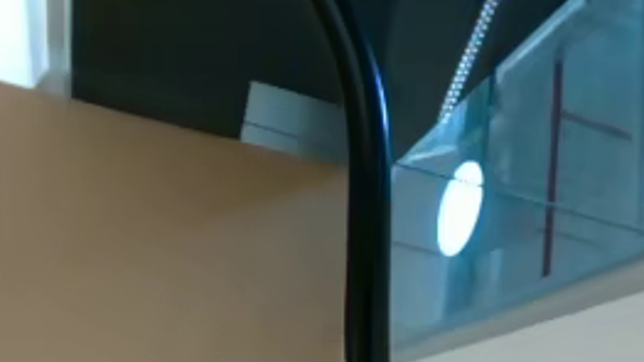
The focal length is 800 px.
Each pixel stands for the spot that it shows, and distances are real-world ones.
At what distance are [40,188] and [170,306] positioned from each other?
20.0cm

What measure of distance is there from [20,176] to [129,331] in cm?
21.6

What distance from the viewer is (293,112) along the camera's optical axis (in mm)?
1034

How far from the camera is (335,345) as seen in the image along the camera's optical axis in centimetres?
96.1

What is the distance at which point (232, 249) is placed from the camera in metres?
0.97

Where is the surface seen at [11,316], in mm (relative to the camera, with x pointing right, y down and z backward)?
(-334, 147, -884)

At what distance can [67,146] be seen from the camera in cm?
96.1

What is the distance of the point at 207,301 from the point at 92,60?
0.32 meters

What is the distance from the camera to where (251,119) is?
1027 mm

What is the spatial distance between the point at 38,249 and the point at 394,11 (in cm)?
47.6

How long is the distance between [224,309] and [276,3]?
0.35 meters

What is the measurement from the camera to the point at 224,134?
1016 millimetres

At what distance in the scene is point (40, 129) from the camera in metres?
0.96

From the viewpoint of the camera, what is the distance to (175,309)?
92.8cm

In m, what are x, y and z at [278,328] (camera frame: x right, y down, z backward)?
(-0.049, 0.176, -0.950)

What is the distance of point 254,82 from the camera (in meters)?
1.00

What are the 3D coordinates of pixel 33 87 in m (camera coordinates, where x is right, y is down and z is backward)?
(-0.338, -0.109, -0.974)
